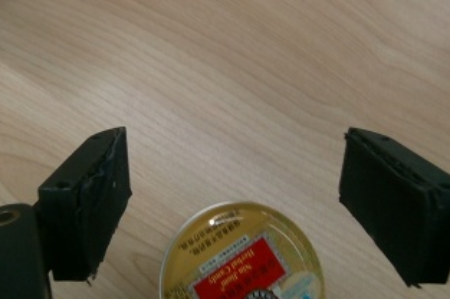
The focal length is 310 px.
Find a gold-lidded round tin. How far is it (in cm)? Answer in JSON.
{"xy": [242, 252], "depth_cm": 12.9}
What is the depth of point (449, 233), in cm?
6.6
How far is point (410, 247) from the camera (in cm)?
7.1
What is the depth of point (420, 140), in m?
0.19
